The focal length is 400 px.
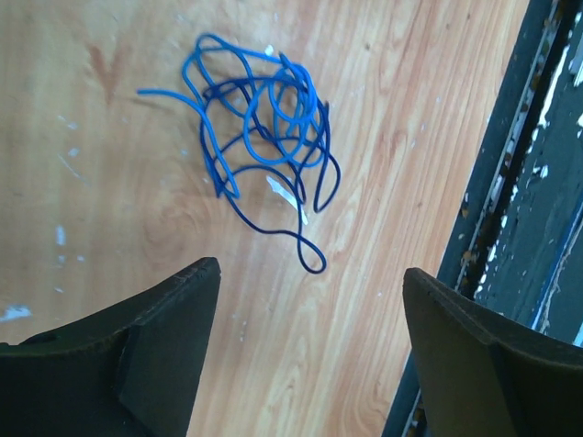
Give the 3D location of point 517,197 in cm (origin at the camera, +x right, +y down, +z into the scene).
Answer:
(15.1, -1.4, 25.6)

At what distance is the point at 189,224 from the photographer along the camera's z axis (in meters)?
0.197

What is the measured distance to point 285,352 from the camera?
0.235 m

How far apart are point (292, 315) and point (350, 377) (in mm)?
66

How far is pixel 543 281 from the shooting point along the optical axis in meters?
0.280

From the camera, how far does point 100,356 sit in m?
0.071

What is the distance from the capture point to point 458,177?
0.235m

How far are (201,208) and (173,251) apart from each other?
0.083 feet

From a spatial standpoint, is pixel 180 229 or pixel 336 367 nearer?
pixel 180 229

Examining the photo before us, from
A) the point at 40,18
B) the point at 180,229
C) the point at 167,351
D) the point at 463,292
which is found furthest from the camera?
the point at 463,292

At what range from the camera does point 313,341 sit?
0.238 m

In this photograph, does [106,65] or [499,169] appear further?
[499,169]

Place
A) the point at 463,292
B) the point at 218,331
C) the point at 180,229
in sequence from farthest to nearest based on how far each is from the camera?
the point at 463,292 > the point at 218,331 > the point at 180,229

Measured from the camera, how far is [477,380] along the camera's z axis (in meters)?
0.081

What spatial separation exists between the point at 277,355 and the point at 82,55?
0.180 m

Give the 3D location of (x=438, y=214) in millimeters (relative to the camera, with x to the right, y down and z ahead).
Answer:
(90, -3, 239)

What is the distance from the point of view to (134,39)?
0.169m

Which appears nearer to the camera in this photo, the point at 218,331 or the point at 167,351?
the point at 167,351

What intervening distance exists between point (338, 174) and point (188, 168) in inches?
3.03

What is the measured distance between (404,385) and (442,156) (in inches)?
6.37

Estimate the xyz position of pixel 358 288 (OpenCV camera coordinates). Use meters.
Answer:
(0.041, 0.042, 0.237)

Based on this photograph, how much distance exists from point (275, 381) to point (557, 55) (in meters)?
0.264

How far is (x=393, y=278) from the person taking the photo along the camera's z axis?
9.55 inches
